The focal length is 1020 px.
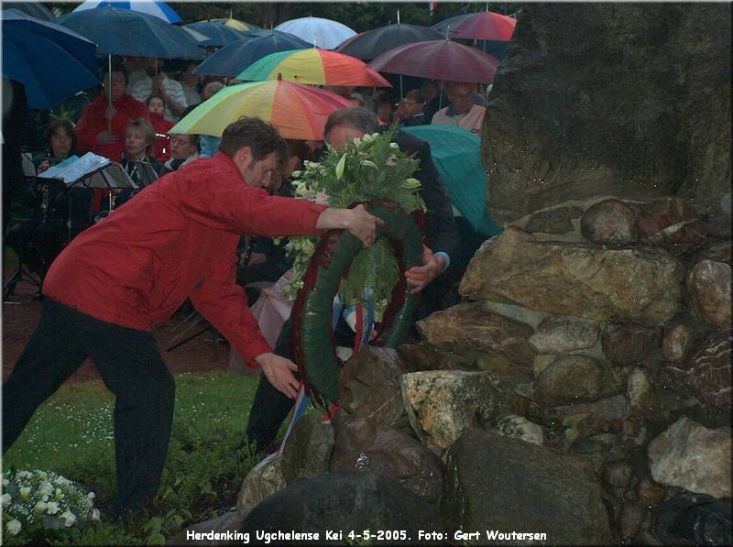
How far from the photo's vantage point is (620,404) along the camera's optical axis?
445 cm

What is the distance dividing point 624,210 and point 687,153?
364 mm

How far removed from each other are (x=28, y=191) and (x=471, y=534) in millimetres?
8288

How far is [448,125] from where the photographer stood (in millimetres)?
8719

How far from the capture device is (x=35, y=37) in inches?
388

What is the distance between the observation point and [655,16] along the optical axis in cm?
452

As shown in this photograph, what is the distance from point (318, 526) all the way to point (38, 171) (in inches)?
312

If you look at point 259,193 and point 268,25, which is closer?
point 259,193

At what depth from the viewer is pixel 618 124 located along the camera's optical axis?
454cm

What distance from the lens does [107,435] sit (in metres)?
6.63

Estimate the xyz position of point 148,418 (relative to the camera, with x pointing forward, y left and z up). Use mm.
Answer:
(4781, 1019, -678)

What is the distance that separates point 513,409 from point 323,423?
93 cm

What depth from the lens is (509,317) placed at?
4.78 meters

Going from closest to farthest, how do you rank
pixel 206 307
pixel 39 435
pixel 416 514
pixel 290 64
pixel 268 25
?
pixel 416 514, pixel 206 307, pixel 39 435, pixel 290 64, pixel 268 25

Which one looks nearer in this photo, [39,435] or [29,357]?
[29,357]

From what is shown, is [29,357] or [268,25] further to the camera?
[268,25]

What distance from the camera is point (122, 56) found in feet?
43.6

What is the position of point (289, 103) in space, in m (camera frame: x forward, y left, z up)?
(8.36, 0.63, 1.39)

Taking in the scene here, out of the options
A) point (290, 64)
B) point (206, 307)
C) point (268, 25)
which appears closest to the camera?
point (206, 307)

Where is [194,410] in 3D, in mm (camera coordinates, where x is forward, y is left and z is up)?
(7172, 1206, -959)

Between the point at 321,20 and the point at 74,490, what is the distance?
1226 centimetres

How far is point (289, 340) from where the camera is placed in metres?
5.76

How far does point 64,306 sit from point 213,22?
1266cm
